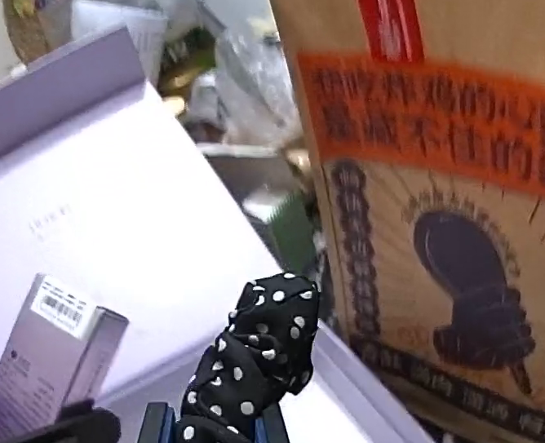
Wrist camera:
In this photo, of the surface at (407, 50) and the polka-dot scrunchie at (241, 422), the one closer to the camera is the polka-dot scrunchie at (241, 422).
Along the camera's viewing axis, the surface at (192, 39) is 54.7 cm out.
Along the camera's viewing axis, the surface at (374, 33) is 15.7 cm out.
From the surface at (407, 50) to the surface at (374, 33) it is 1.2 cm.
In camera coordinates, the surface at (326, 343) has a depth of 26.6 cm.
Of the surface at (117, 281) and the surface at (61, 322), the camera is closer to the surface at (61, 322).
